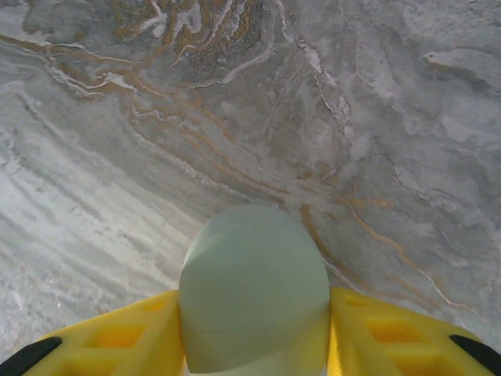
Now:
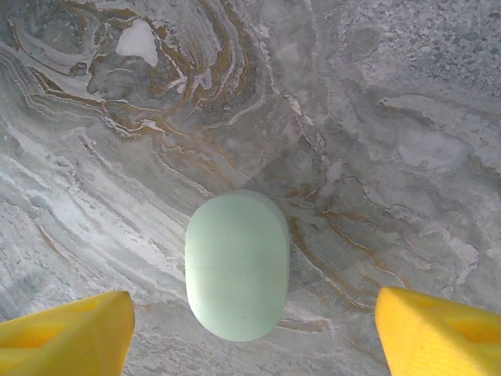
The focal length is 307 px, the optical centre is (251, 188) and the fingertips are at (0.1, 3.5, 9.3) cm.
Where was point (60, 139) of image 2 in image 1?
out of view
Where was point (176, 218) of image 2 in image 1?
[153, 205]
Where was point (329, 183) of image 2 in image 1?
[353, 162]
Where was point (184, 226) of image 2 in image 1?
[164, 215]
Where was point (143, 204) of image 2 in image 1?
[109, 187]
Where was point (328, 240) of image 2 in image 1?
[347, 232]
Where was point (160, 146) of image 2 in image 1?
[130, 109]
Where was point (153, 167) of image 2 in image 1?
[122, 137]
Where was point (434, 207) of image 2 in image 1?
[480, 193]
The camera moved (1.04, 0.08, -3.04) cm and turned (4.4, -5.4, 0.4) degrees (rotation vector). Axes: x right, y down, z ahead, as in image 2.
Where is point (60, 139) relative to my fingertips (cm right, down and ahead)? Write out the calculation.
In image 1: out of view, so can't triangulate
Estimated depth ≈ 15.3 cm
Right of the camera = (x - centre x) · depth / focal length = (60 - 251) · 15.3 / 307 = -9.5 cm
Down from the camera = (y - centre y) · depth / focal length = (139 - 188) · 15.3 / 307 = -2.4 cm
Offset = (right, down, depth) - fingertips = (-9.5, -2.4, 15.3) - (0.1, 3.5, 9.3) = (-9.6, -5.9, 6.0) cm
Between the fingers? no
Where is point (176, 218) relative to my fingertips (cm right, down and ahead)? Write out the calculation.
In image 1: (153, 205)
Lens distortion: small
With the camera's turn undone = (153, 205) rotated by (-4.4, 5.4, -0.4) degrees = (184, 229)
Disparity in y = 229 - 218 = 11 px
Pixels from centre = 229 - 188 = 41 px
Depth = (focal length · move down - pixels from centre · move ahead) / disparity = (307 · 0.08 - 41 · (-3.04)) / 11 = (24.56 - (-124.64)) / 11 = 149.2 / 11 = 13.6 cm
Right of the camera = (x - centre x) · depth / focal length = (176 - 251) · 13.6 / 307 = -3.3 cm
Down from the camera = (y - centre y) · depth / focal length = (218 - 188) · 13.6 / 307 = 1.3 cm
Offset = (right, down, depth) - fingertips = (-3.3, 1.3, 13.6) - (0.1, 3.5, 9.3) = (-3.4, -2.2, 4.3) cm
Between the fingers? no
